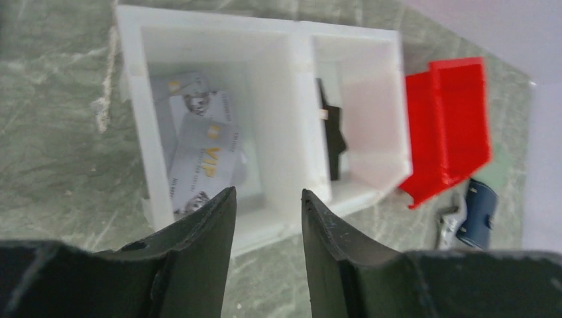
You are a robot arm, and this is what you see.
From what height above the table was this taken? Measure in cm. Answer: 25.6
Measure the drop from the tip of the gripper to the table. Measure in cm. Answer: 12.6
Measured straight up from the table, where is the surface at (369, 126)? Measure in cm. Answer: 4.1
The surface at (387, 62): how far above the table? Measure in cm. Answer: 7.1
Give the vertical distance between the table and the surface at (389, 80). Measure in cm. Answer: 7.1
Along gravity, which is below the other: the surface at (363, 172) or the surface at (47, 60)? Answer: surface at (47, 60)
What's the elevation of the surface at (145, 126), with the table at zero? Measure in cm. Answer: 7.8
